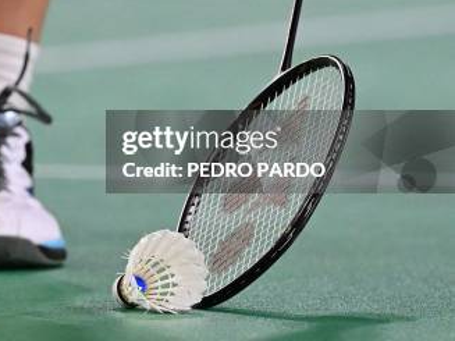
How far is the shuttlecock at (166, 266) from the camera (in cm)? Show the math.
Edges: (112, 286), (207, 285)
Actual size ≈ 7.5 cm
Size in pixels = √((207 − 112)² + (286 − 285)²) = 95 px
Focal length ≈ 9540 px
Distance from the camera = focal length × actual size ÷ size in pixels = 9540 × 7.5 ÷ 95 = 753.2 cm
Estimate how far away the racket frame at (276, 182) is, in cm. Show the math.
Edges: (348, 66), (195, 306)
Actual size ≈ 22.5 cm
Size in pixels = √((348 − 195)² + (306 − 66)²) = 285 px
Distance from the camera = focal length × actual size ÷ size in pixels = 9540 × 22.5 ÷ 285 = 753.2 cm
